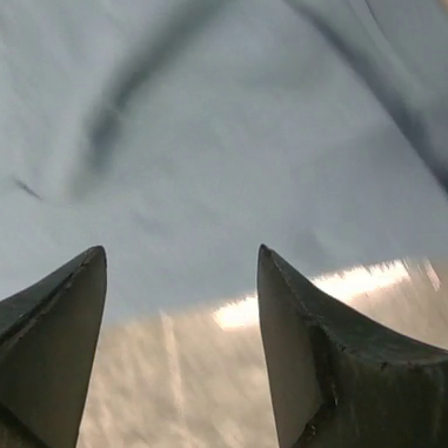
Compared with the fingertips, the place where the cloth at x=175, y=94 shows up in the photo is higher.
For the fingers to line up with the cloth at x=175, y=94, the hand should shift 7 millimetres to the left.
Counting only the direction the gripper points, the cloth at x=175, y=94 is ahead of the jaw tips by 121 millimetres.
